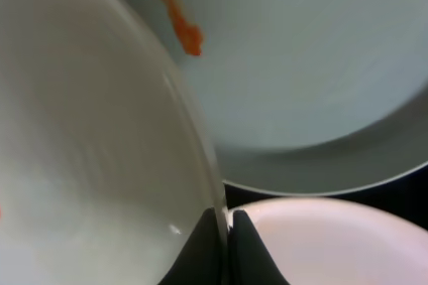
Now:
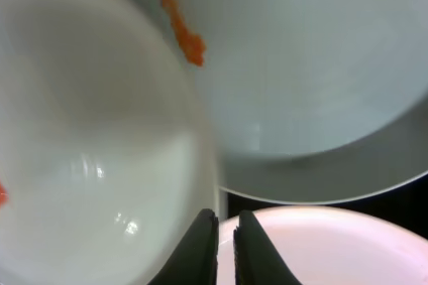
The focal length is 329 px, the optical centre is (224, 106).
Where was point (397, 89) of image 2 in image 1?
[397, 80]
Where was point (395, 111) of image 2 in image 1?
[395, 102]
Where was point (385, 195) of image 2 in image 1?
[386, 187]
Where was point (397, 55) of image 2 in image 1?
[397, 46]
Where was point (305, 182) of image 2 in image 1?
[304, 174]
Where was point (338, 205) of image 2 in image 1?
[340, 197]
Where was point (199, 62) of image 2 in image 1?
[197, 53]
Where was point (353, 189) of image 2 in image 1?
[355, 180]
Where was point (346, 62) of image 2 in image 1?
[346, 53]
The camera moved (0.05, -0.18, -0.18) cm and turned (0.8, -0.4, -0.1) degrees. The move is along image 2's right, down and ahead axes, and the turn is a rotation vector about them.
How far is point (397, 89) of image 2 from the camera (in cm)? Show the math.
Same point in image 1: (397, 80)
Lens distortion: small
Corrected for the turn = (397, 80) rotated by (-0.8, 0.4, 0.1) degrees = (400, 85)
Shift in y = 85 − 89 = -4 px, too small to triangulate
Depth by eye ≈ 15.0 cm
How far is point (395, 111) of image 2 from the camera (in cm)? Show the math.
Same point in image 1: (395, 102)
Lens distortion: small
Corrected for the turn = (395, 102) rotated by (-0.8, 0.4, 0.1) degrees = (398, 107)
Shift in y = 107 − 111 = -4 px, too small to triangulate
Depth by eye ≈ 15.1 cm
